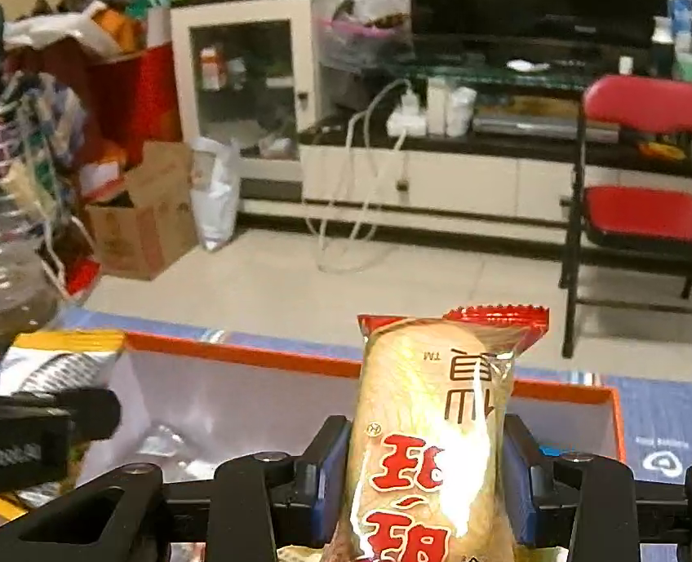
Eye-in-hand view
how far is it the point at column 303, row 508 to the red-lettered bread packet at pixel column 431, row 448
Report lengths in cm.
Around 3.9 cm
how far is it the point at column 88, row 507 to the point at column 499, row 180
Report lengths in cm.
Around 143.8 cm
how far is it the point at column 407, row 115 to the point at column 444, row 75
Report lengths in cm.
Around 14.2 cm
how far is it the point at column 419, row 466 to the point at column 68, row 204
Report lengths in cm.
Around 162.4 cm
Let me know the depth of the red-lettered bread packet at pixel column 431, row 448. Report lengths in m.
Around 0.125 m
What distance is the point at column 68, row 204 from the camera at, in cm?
Around 152.9 cm
